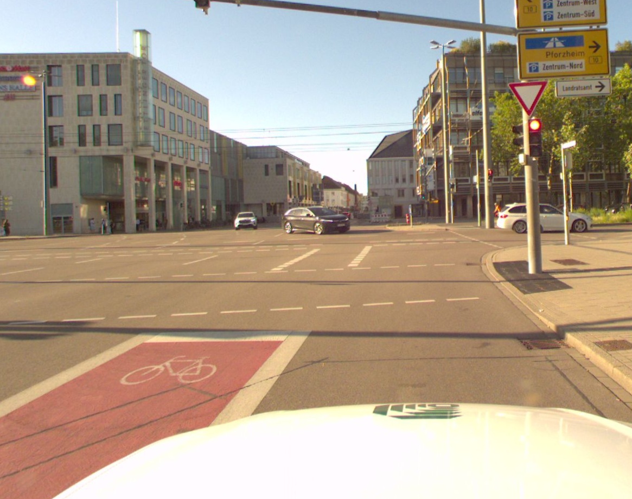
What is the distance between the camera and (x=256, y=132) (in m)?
34.6

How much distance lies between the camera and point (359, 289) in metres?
9.67

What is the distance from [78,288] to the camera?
11.5 m

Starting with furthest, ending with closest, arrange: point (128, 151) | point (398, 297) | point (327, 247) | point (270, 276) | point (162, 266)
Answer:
point (128, 151), point (327, 247), point (162, 266), point (270, 276), point (398, 297)

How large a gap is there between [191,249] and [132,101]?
50.2 meters

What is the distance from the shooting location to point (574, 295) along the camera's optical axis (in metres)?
7.75

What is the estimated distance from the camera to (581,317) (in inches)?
249

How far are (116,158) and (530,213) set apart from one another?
57443 millimetres

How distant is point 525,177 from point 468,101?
39.7ft

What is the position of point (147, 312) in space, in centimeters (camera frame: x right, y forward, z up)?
(-241, 854, -89)

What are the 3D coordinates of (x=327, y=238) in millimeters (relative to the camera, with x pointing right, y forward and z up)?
(735, 25829, 551)

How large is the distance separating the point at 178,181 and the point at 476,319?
76164mm

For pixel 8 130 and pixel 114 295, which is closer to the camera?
pixel 114 295

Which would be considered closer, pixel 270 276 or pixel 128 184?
pixel 270 276

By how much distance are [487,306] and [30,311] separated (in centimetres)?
695

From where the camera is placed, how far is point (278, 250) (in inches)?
786

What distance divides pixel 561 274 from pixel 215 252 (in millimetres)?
13137

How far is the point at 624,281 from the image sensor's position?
28.0 feet

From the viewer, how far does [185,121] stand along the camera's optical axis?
268 feet

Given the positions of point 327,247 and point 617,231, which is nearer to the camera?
point 327,247

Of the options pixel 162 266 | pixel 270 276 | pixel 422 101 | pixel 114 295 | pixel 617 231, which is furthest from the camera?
pixel 422 101

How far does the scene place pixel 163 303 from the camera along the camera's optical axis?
9.23 meters

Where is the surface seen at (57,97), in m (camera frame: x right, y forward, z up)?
(-29.34, 66.76, 17.82)
